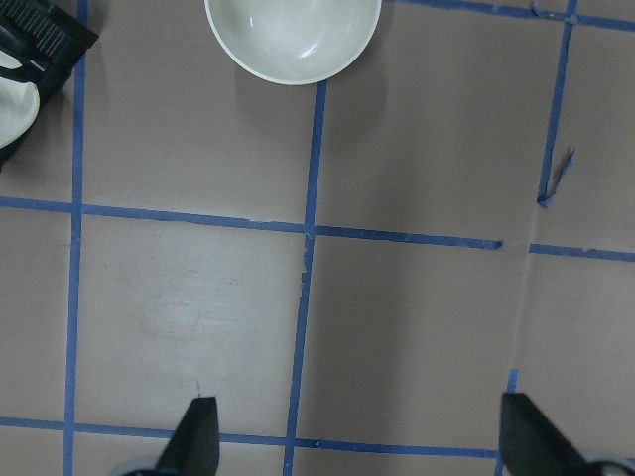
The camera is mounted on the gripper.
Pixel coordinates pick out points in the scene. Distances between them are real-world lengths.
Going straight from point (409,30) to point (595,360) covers 0.414 metres.
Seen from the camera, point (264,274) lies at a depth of 0.488 metres.
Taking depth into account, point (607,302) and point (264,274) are 0.379 metres apart.
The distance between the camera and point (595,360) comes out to 0.515 metres.
